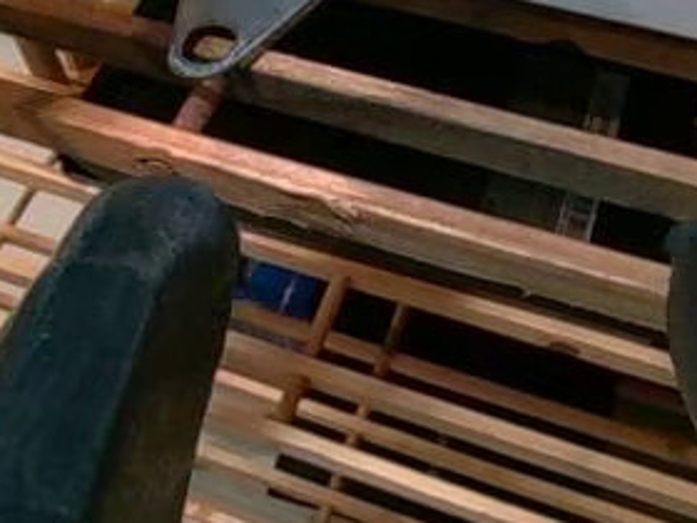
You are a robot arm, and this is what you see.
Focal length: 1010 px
From the camera, how far is the surface at (210,1) in centimeters? Format: JSON
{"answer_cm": 24.1}
From the camera, how far is the surface at (499,188) in centimeters? Format: JSON
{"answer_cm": 23.7}
From the camera, how far is the surface at (168,113) in centimeters? Format: JSON
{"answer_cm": 25.1}
From the camera, how far is the surface at (133,275) in centimeters? Format: JSON
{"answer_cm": 7.6}
